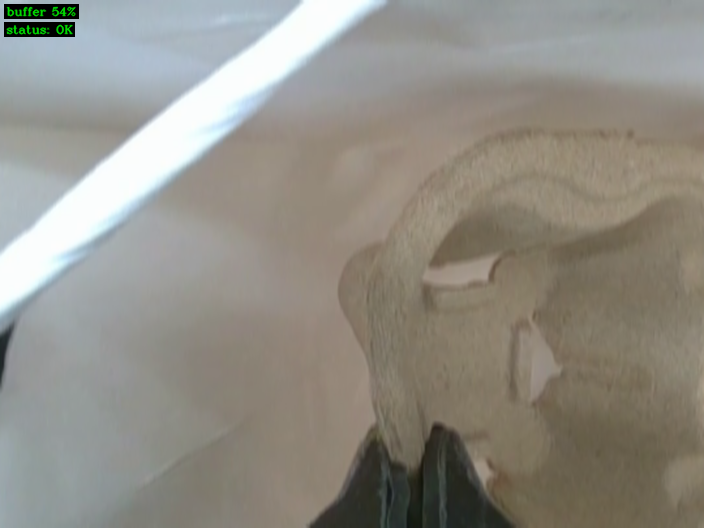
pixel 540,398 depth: 0.150 m
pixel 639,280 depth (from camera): 0.145 m
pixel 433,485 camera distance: 0.109 m
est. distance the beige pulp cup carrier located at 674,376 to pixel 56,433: 0.101 m
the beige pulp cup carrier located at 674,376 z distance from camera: 0.140 m
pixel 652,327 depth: 0.143 m
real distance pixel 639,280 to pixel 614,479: 0.036 m
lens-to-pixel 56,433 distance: 0.131 m
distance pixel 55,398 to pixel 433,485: 0.061 m
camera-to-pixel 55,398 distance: 0.132 m
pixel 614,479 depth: 0.145 m
